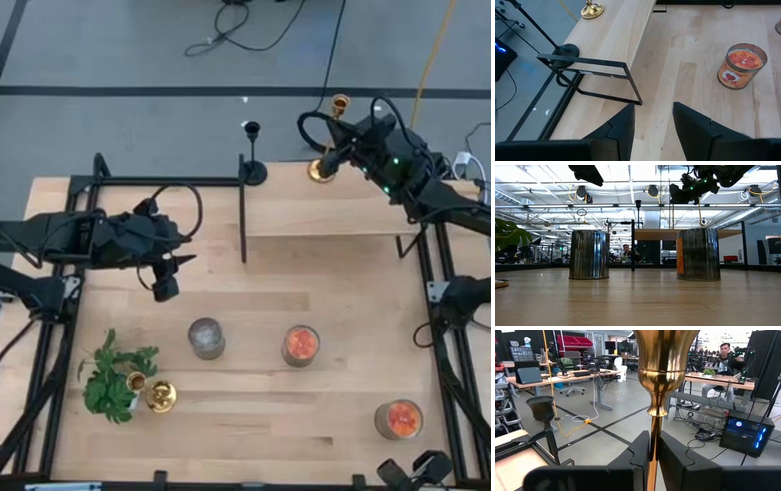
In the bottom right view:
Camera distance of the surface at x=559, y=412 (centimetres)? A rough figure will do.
Approximately 291 cm.
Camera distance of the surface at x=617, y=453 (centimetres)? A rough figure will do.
Approximately 184 cm.
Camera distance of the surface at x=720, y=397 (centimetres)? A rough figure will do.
Approximately 229 cm.
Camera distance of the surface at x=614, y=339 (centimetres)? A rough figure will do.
Approximately 544 cm.
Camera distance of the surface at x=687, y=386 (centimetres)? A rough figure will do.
Approximately 303 cm.
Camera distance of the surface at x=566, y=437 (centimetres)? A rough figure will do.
Approximately 213 cm.
